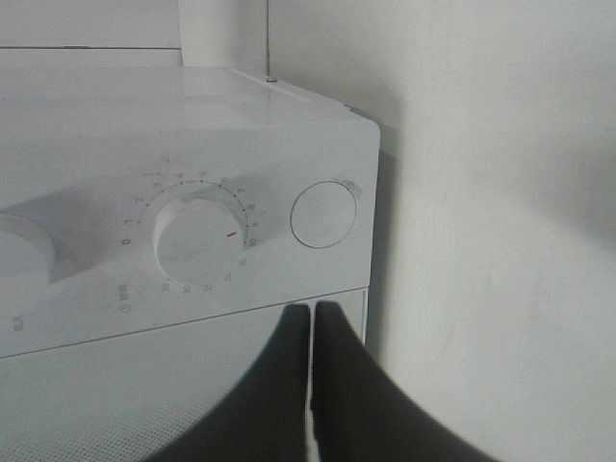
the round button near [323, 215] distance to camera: 235 mm
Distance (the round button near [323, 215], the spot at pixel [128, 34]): 762 mm
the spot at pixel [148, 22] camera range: 860 mm
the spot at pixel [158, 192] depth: 203 mm
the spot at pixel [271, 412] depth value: 71 mm
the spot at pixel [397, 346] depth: 268 mm
